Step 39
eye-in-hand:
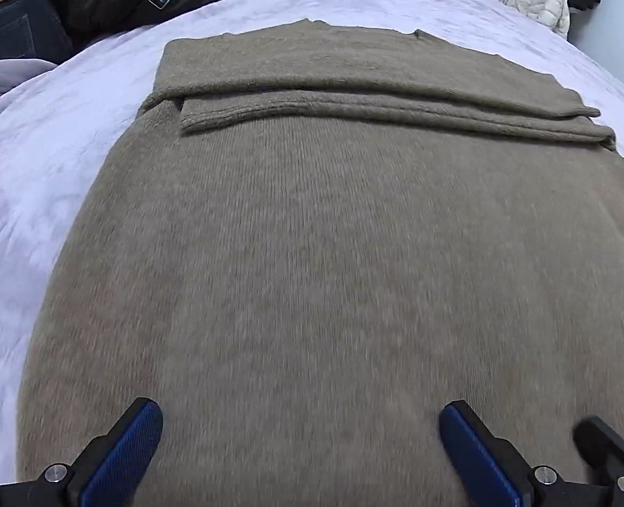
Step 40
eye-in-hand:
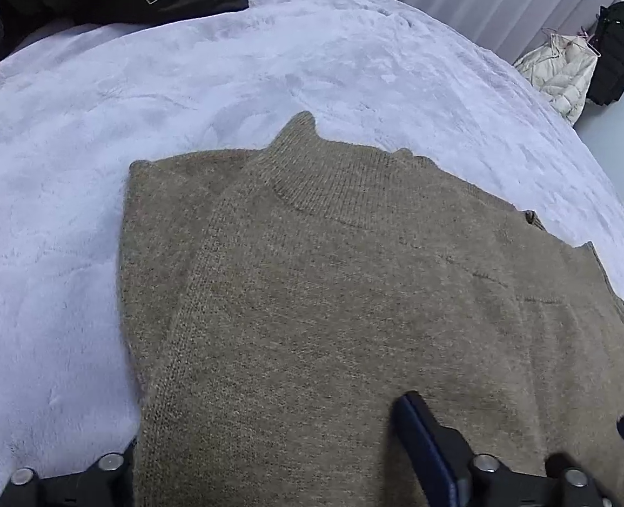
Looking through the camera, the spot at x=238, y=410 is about 86mm away.
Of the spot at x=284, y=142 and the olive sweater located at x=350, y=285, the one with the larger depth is the spot at x=284, y=142.
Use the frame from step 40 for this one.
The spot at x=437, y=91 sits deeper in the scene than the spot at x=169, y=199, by 206mm.
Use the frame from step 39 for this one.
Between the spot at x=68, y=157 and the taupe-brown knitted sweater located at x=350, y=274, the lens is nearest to the taupe-brown knitted sweater located at x=350, y=274.
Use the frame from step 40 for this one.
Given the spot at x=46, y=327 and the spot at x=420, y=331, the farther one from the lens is the spot at x=420, y=331.
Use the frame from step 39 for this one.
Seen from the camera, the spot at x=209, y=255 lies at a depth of 124mm.
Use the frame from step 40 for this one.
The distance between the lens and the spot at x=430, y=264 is 148mm.
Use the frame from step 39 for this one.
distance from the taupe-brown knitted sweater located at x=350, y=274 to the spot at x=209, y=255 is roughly 54mm
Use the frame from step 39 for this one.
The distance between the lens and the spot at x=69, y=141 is 190mm.
